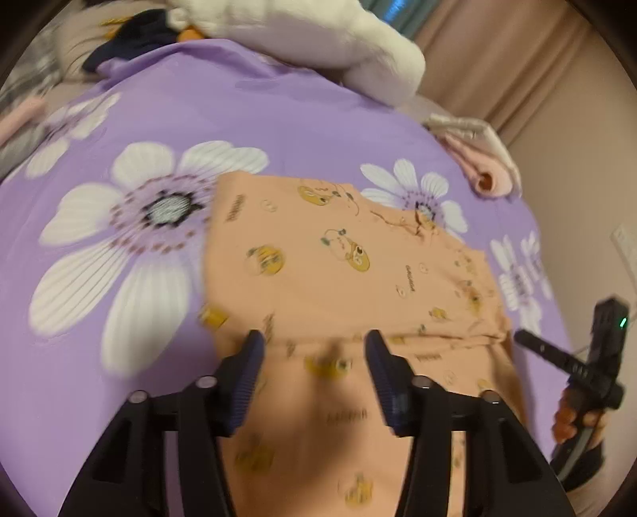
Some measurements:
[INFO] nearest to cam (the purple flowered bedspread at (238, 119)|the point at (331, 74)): the purple flowered bedspread at (238, 119)
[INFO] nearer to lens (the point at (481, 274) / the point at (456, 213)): the point at (481, 274)
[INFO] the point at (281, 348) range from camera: 14 centimeters
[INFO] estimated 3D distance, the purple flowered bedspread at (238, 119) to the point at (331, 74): 23 centimeters
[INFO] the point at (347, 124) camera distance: 36 centimeters
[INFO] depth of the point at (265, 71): 30 centimeters
